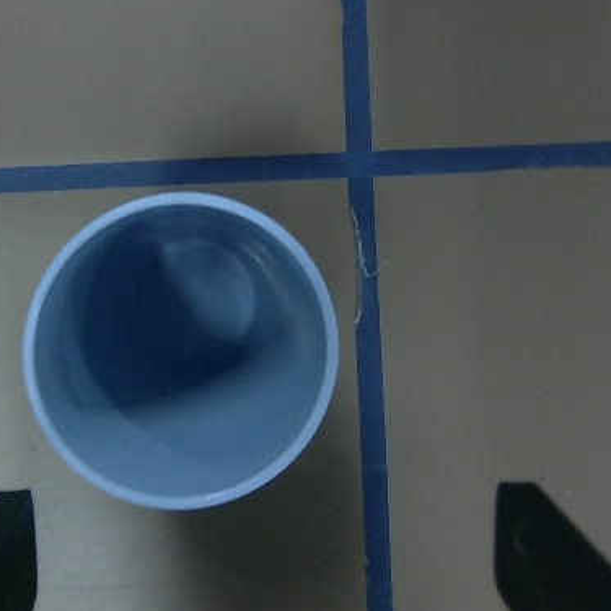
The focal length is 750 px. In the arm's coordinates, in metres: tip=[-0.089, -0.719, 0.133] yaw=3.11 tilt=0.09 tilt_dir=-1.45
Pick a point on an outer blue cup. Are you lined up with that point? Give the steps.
Outer blue cup: at (181, 336)
Spot straight below the gripper: (254, 471)
Error right in the picture ≈ -0.023 m
Error up in the picture ≈ 0.016 m
Picture right, in the arm's axes = (cos(yaw), sin(yaw)) = (cos(3.11), sin(3.11)) = (-1.000, 0.032)
Picture up, in the arm's axes = (-sin(yaw), cos(yaw)) = (-0.032, -1.000)
Move = error right * picture right + error up * picture up = -0.023 * (-1.000, 0.032) + 0.016 * (-0.032, -1.000) = (0.022, -0.017) m
New position = tip + move = (-0.089, -0.719) + (0.022, -0.017) = (-0.067, -0.736) m
Length of the move = sqrt(0.022^2 + (-0.017)^2) = 0.028 m
Lined up (within 0.02 m)? 0.028 >= 0.02, so no
